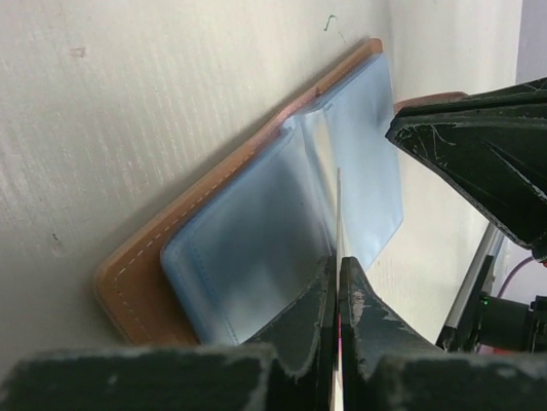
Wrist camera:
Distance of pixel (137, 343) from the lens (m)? Looking through the camera, pixel (137, 343) is about 0.112 m away.
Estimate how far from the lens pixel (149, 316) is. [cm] In camera coordinates, pixel (149, 316) has a depth of 11.3 cm.
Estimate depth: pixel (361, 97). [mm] The distance between the lens and pixel (361, 97) is 183 mm.
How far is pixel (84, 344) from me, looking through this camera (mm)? The range from the camera to pixel (84, 344) is 106 mm.
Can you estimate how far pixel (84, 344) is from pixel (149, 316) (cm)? Going straight from pixel (149, 316) to pixel (84, 344) covers 1.4 cm.
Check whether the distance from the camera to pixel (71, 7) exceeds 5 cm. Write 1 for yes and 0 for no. 1
